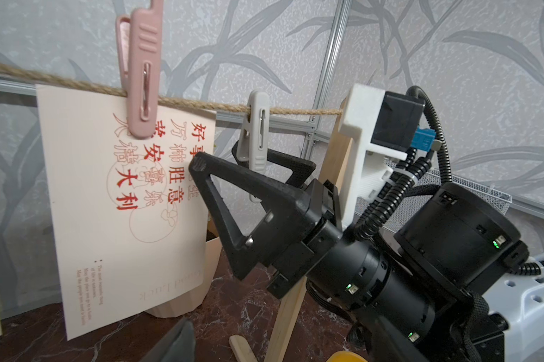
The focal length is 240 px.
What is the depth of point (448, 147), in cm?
65.3
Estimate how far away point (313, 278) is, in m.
0.18
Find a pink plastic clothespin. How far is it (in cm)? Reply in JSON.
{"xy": [137, 31], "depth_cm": 11.2}
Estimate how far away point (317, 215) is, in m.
0.14
